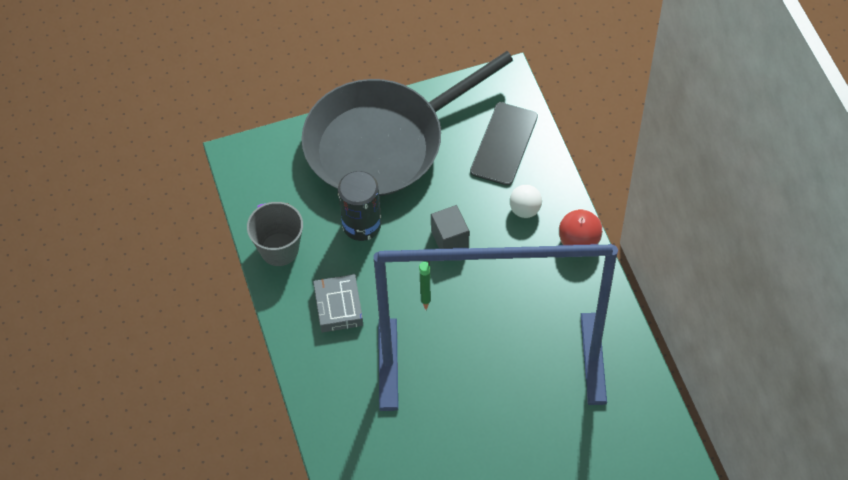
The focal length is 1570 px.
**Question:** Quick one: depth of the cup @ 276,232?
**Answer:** 2.64 m

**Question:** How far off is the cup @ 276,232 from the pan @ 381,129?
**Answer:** 0.27 m

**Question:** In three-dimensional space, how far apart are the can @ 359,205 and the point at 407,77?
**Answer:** 1.37 m

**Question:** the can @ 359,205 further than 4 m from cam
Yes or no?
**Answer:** no

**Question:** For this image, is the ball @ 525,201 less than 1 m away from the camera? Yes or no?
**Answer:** no

